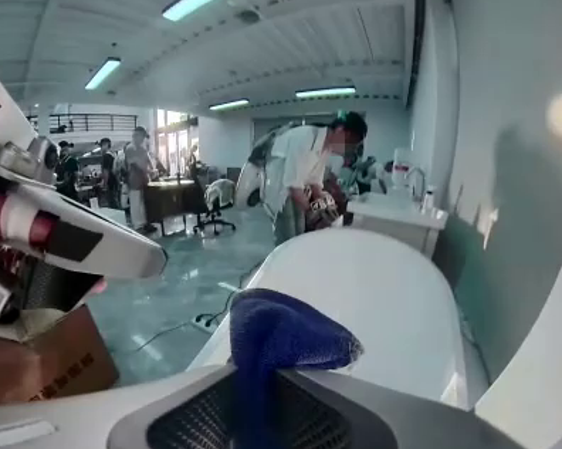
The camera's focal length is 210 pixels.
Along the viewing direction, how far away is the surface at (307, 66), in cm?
347.6 cm
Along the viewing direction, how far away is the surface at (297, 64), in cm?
344.8 cm
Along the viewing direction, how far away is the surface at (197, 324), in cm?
130.8 cm
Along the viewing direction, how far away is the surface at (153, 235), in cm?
298.0 cm
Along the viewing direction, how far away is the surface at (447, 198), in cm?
140.5 cm
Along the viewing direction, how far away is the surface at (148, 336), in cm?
115.4 cm
